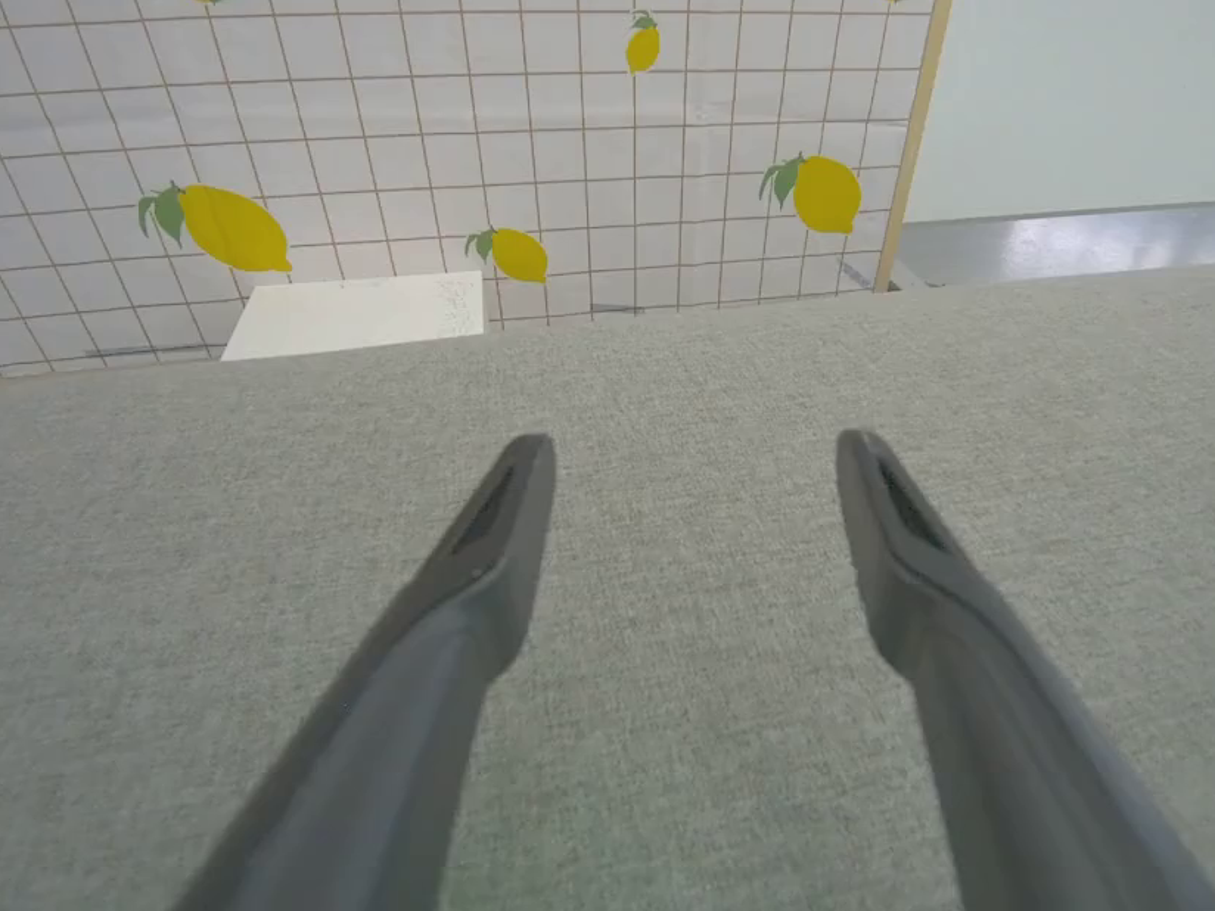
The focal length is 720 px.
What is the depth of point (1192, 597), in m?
0.160
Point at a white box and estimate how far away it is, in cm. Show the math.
Location: (359, 313)
Endpoints: (236, 324), (483, 302)
Size in the image = √((483 - 236)² + (324 - 302)²) = 248 px
Actual size ≈ 22.4 cm
Distance from the camera = focal length × actual size / size in the image = 720 × 22.4 / 248 = 65.0 cm
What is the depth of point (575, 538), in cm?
17.5
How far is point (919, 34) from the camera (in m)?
0.711
